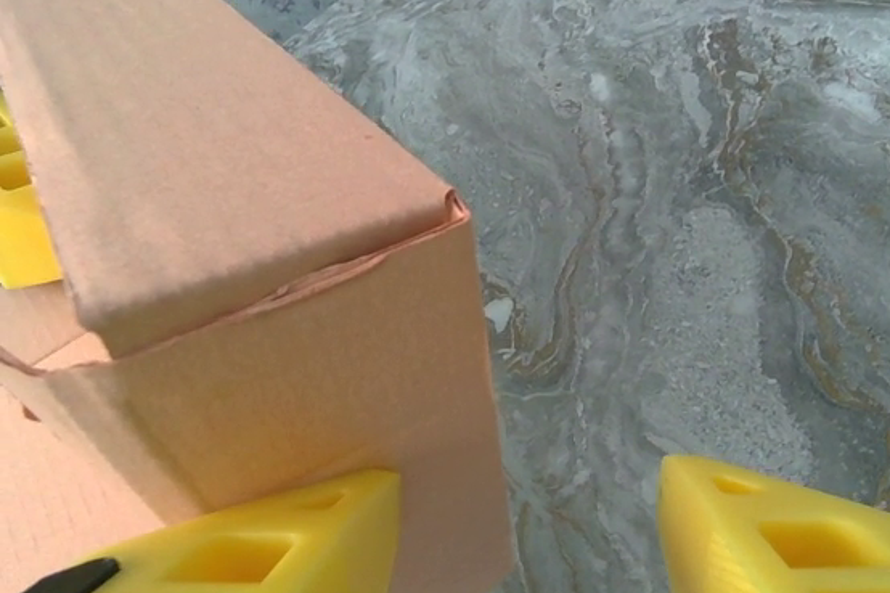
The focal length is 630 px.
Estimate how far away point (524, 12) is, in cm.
52.9
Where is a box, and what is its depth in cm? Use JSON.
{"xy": [262, 327], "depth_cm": 6.8}
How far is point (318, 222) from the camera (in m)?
0.072
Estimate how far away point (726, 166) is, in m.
0.340
